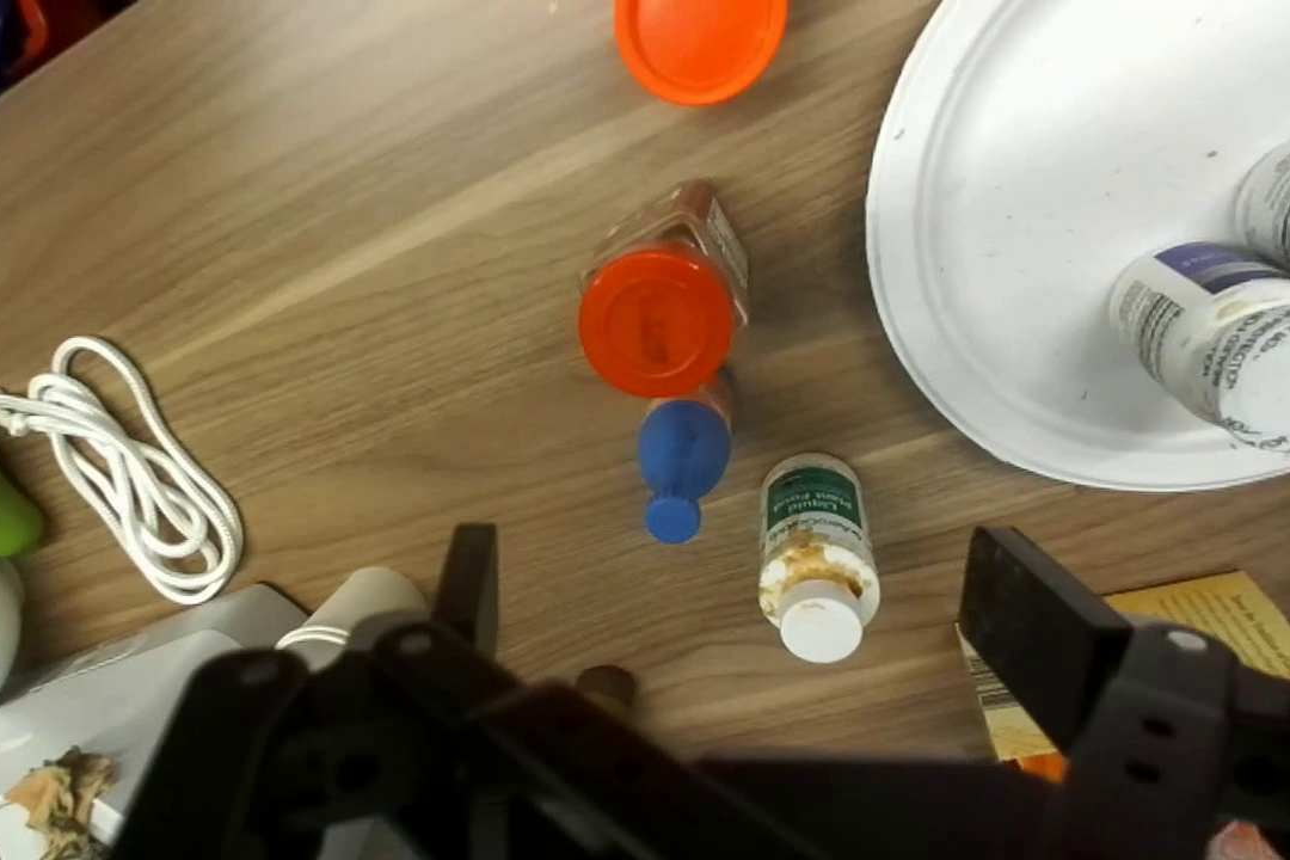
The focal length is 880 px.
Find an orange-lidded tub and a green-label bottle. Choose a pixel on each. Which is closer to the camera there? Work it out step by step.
Orange-lidded tub: pixel (704, 43), depth ≈ 26.5 cm
Green-label bottle: pixel (817, 538), depth ≈ 30.7 cm
Comparison: 26.5 < 30.7
Closer to the camera: orange-lidded tub
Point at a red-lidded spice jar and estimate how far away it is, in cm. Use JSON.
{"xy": [655, 321], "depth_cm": 24.7}
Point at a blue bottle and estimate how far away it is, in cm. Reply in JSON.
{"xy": [685, 447], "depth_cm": 29.4}
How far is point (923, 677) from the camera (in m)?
0.405
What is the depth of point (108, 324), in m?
0.415
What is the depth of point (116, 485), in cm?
44.5
